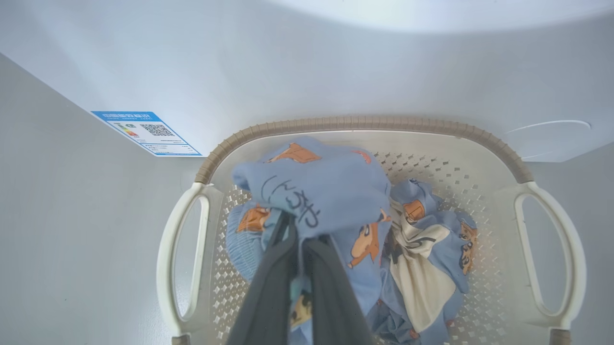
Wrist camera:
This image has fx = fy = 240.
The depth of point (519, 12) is 12 centimeters.
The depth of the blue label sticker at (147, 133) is 26 centimeters.
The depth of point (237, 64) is 17 centimeters.
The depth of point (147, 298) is 31 centimeters.
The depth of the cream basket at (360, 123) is 22 centimeters.
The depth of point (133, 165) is 36 centimeters.
